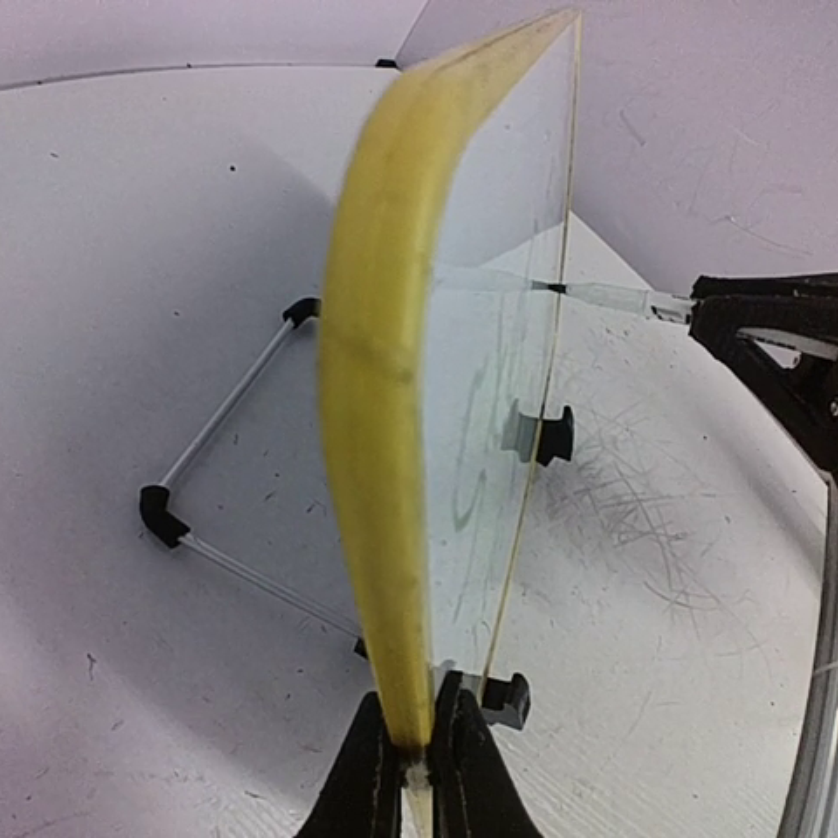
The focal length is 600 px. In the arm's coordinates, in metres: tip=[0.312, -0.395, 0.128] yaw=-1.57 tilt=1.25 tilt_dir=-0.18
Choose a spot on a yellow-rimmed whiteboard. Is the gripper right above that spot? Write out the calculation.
Yellow-rimmed whiteboard: at (416, 550)
Going straight down, the gripper lands at: (256, 775)
Error right in the picture ~ -0.026 m, after correcting for the viewing angle (in raw pixels, the point is right of the landing spot)
Error up in the picture ~ 0.000 m
Picture right, in the arm's axes = (cos(yaw), sin(yaw)) = (cos(-1.57), sin(-1.57)) = (0.001, -1.000)
Picture up, in the arm's axes = (-sin(yaw), cos(yaw)) = (1.000, 0.001)
Move = error right * picture right + error up * picture up = -0.026 * (0.001, -1.000) + 0.000 * (1.000, 0.001) = (0.000, 0.026) m
Goal = tip + move = (0.312, -0.395) + (0.000, 0.026) = (0.312, -0.369) m
Distance to move = sqrt(0.000**2 + 0.026**2) = 0.026 m
Lined up (within 0.02 m)? 0.026 >= 0.02, so no
